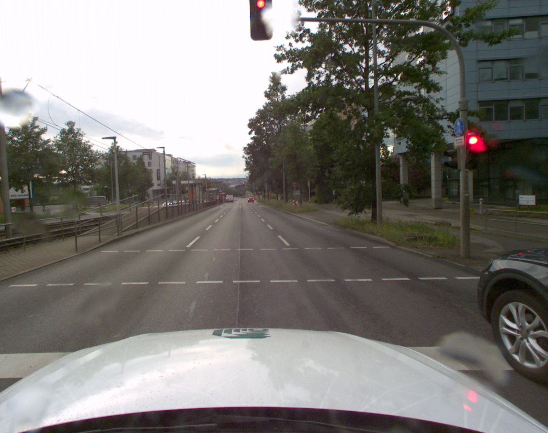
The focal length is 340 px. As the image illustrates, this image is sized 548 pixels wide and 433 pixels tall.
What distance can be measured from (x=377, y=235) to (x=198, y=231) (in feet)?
26.3

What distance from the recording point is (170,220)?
76.3ft

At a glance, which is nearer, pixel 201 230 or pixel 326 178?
pixel 201 230

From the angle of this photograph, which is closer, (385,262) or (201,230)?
(385,262)

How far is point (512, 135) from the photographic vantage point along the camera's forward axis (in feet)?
103

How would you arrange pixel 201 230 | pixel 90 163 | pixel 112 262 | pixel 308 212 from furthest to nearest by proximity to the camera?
pixel 90 163, pixel 308 212, pixel 201 230, pixel 112 262

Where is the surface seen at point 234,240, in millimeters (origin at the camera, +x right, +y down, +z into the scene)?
(-1521, 868, 12636)

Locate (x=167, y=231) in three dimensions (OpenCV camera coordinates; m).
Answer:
(-5.19, 0.73, 16.10)

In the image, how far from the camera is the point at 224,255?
30.8 feet

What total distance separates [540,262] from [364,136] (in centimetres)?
1508

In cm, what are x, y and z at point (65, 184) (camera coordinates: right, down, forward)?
(-3208, -484, 4897)

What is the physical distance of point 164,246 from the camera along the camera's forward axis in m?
11.2

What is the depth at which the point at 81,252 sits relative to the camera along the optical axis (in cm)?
1000

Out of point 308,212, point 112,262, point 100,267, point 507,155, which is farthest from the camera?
point 507,155

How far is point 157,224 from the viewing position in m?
19.3

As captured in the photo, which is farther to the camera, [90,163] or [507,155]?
[90,163]

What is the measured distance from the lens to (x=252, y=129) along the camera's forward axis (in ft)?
151

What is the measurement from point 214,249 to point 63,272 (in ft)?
14.1

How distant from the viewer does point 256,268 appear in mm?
7577

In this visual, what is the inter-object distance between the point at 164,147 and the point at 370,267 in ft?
64.4

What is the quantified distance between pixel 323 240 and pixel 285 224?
7.57 m

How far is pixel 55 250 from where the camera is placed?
1017 centimetres

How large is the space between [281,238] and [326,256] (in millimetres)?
4068
